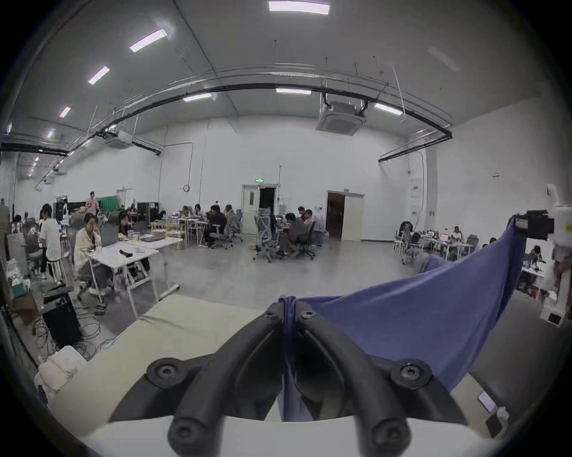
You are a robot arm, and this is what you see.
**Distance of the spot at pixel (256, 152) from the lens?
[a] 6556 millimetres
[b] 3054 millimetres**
[a] 6556 millimetres

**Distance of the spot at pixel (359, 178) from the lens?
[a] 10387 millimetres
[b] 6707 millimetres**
[b] 6707 millimetres

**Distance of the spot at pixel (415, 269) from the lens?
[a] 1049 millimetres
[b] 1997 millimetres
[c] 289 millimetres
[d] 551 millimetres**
[a] 1049 millimetres

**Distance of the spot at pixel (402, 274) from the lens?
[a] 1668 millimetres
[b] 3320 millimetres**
[b] 3320 millimetres

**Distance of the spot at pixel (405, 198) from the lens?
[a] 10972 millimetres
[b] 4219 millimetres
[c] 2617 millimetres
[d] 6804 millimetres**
[d] 6804 millimetres

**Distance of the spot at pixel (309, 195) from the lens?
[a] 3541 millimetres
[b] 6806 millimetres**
[b] 6806 millimetres

